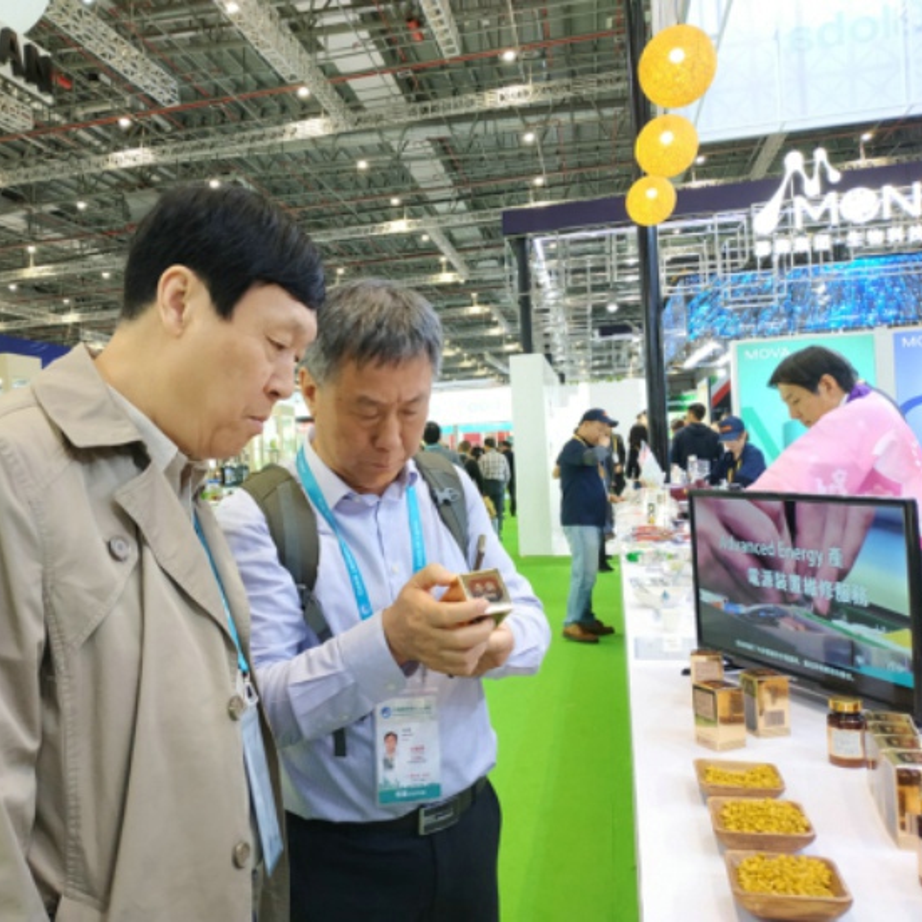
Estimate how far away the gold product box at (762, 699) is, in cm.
132.9
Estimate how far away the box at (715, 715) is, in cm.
128.6
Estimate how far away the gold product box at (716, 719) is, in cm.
128.6
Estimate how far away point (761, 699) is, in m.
1.304
